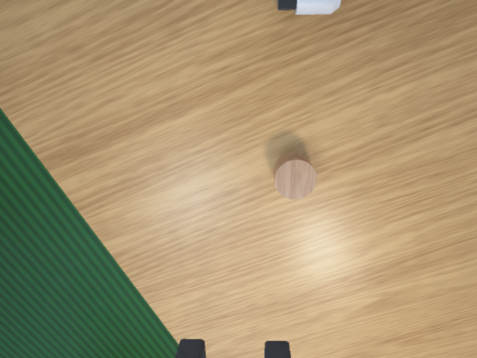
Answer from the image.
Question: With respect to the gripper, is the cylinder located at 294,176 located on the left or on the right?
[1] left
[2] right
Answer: 2

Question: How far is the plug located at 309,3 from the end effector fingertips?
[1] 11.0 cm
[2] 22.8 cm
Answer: 2

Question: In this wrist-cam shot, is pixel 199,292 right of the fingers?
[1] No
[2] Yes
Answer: 1

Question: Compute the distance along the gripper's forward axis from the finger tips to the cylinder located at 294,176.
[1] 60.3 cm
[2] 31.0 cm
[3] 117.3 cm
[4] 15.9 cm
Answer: 4

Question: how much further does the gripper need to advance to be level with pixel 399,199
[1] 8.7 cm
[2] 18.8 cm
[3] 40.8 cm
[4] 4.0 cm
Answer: 2

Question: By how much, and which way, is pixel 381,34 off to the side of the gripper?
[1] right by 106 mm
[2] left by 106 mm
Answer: 1

